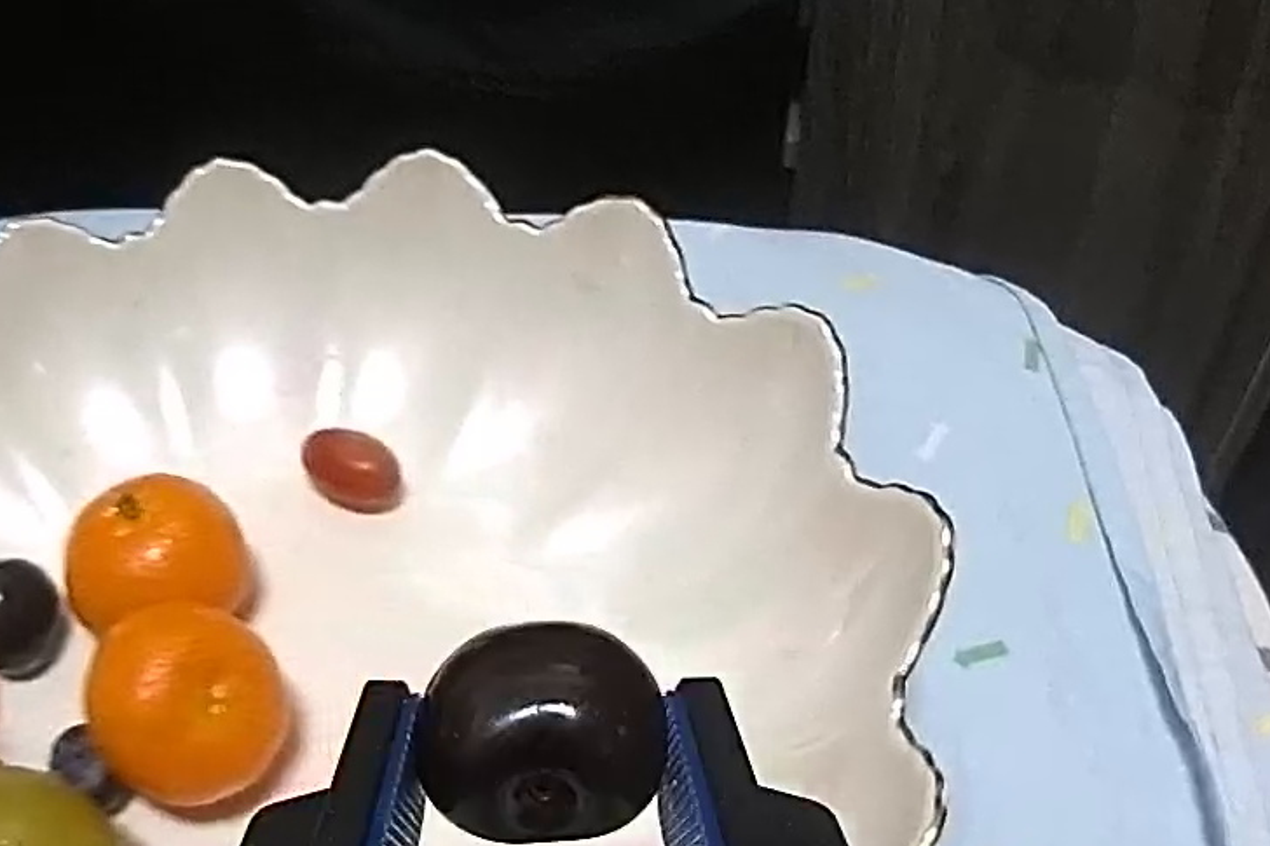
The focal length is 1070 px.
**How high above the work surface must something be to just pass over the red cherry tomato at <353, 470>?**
16 mm

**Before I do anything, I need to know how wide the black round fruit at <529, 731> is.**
27 mm

